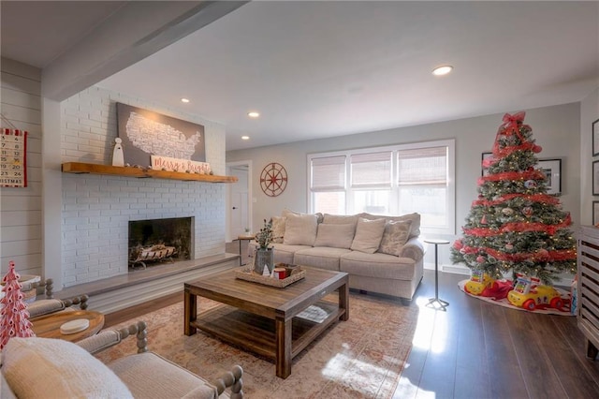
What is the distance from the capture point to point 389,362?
1910 millimetres

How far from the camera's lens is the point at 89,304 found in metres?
2.59

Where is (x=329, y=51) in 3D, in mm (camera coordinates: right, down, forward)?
(251, -1223, 2176)

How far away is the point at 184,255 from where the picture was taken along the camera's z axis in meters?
3.97

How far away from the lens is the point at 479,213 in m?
3.30

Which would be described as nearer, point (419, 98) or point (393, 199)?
point (419, 98)

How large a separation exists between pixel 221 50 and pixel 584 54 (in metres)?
3.07

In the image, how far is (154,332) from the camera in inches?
90.8

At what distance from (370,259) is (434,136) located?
8.27 feet

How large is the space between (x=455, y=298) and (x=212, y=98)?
3.76m

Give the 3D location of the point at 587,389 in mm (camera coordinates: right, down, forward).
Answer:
(1778, 1171, 1631)

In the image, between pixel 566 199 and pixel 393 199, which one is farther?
pixel 393 199

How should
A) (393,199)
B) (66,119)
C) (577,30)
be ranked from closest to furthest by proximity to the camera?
(577,30) < (66,119) < (393,199)

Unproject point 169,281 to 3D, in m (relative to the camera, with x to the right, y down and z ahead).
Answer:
(-1.61, 1.02, 3.28)

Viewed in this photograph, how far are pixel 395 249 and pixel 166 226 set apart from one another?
10.6 feet

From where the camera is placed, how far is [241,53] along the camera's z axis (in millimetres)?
2215

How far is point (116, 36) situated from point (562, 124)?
4.97 meters

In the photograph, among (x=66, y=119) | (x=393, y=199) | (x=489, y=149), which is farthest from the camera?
(x=393, y=199)

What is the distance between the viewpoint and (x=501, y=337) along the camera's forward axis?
7.30ft

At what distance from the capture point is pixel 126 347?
6.75 feet

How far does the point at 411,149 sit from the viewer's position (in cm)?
450

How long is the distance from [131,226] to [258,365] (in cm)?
263

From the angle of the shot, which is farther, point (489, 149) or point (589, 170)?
point (489, 149)
